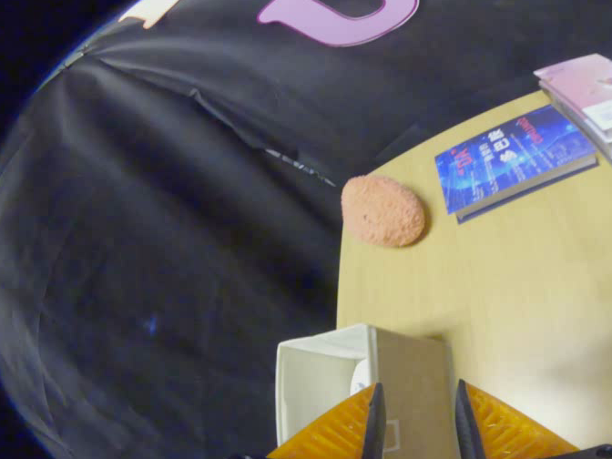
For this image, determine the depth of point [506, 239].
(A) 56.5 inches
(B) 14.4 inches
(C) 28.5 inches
B
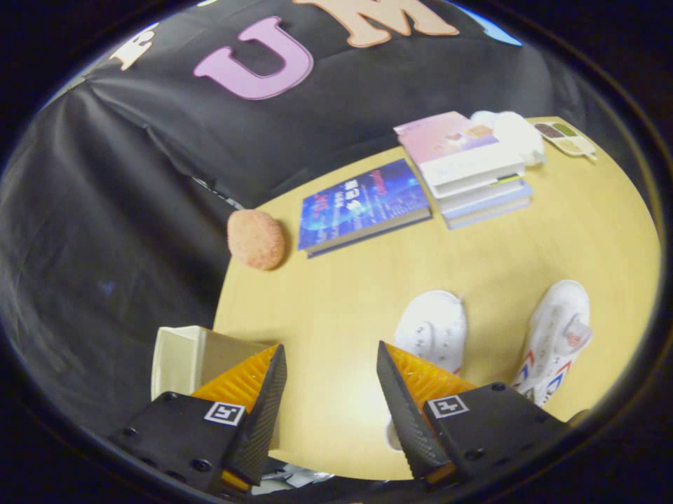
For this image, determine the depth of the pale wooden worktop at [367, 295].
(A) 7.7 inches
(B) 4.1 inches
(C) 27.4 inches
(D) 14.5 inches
D
